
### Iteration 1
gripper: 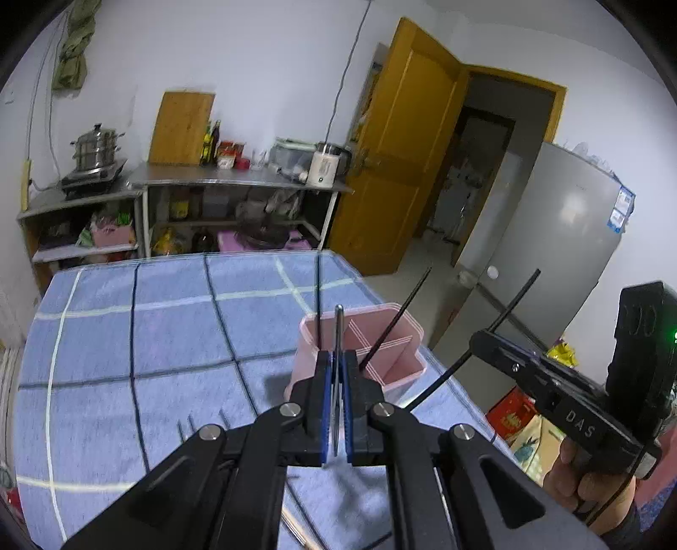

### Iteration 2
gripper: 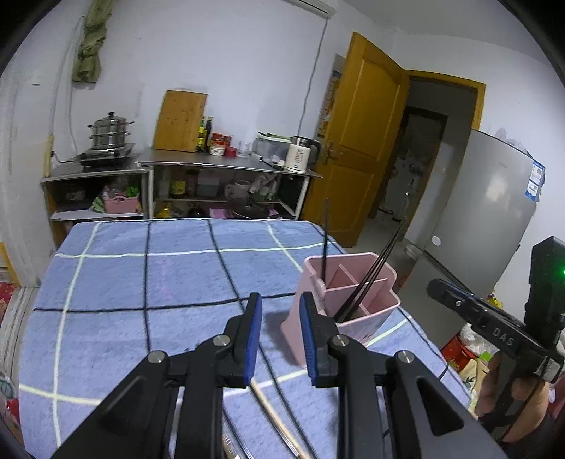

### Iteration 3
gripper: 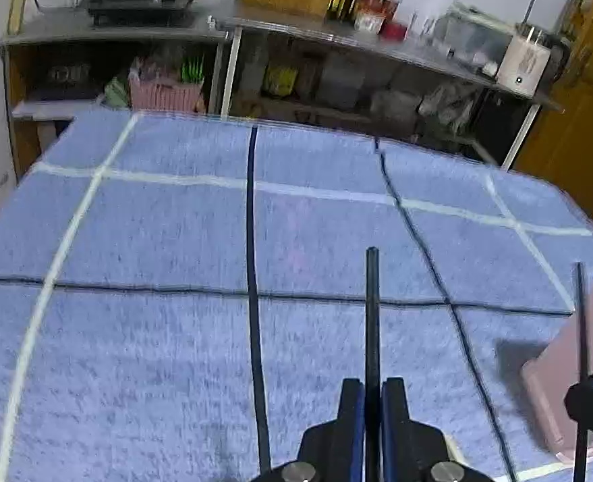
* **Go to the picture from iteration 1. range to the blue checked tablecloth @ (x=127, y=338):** 31 centimetres
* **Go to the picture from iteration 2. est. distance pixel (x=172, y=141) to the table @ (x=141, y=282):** 129 centimetres
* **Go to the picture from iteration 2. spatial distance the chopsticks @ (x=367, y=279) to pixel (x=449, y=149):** 297 centimetres
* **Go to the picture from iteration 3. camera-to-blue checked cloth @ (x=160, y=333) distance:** 27 centimetres
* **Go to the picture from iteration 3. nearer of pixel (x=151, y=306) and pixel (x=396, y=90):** pixel (x=151, y=306)
